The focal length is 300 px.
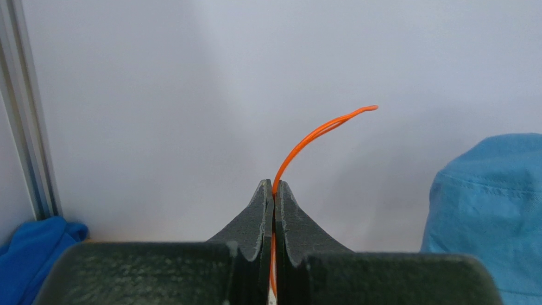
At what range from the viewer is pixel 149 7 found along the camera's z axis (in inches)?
14.09

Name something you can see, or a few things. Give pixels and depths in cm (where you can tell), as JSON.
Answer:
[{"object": "thin orange cable", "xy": [309, 136]}, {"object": "blue hat", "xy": [505, 226], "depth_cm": 21.8}]

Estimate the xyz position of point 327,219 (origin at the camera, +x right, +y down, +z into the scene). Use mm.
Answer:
(94, 110, 497)

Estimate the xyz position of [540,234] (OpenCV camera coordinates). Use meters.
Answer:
(0.196, 0.060, 0.213)

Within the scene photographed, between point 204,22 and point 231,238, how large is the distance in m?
0.336

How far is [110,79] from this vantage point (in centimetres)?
41.8

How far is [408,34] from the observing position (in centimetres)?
32.9

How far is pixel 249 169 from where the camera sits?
46.3 cm

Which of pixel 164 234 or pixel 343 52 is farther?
pixel 164 234

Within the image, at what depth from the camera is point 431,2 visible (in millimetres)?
309

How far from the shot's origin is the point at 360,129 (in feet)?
1.310

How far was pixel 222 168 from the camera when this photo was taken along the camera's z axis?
471 millimetres

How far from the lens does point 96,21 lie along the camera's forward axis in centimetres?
37.6

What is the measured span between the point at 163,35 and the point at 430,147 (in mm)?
376

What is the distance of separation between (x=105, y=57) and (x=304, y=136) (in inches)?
11.31

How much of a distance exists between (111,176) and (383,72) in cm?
46.3

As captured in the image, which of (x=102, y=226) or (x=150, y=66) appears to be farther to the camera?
(x=102, y=226)

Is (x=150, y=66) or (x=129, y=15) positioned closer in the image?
(x=129, y=15)
